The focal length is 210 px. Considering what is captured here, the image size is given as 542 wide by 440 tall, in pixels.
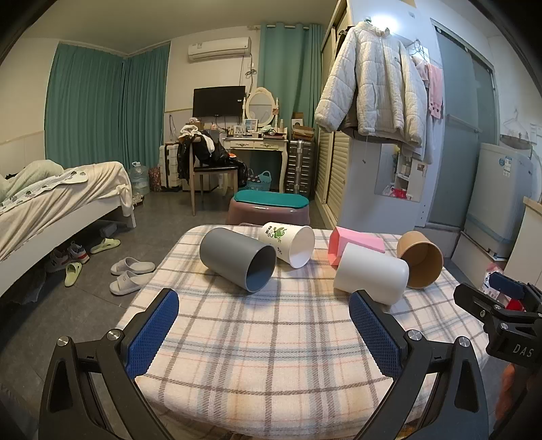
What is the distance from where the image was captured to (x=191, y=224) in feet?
5.708

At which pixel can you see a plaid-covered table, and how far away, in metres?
(271, 338), 0.217 metres

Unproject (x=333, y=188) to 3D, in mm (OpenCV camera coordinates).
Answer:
(637, -392, 1778)

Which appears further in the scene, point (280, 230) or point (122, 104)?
point (122, 104)

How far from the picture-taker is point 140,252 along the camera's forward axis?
1.267 metres

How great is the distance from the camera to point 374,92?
0.759 m

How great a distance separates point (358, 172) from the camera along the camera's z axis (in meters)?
1.132

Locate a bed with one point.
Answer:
(51, 203)

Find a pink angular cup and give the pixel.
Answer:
(352, 237)

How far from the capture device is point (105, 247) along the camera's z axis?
4.042 feet

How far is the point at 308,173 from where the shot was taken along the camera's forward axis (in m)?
2.295

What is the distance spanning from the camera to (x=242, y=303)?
26.7cm

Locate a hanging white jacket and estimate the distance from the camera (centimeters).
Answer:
(373, 81), 74.3 centimeters

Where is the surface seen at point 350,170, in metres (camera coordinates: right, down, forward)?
(0.523, -0.367, 1.131)

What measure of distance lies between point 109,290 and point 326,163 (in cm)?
212.0

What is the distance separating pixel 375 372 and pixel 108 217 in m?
2.086

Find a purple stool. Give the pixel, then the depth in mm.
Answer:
(269,210), 774 mm

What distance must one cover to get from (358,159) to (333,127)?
0.336m

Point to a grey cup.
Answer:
(237, 259)

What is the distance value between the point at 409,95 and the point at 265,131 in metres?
1.780

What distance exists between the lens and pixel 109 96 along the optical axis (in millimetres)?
2172

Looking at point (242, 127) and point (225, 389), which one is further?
point (242, 127)

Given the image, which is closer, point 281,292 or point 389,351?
point 389,351
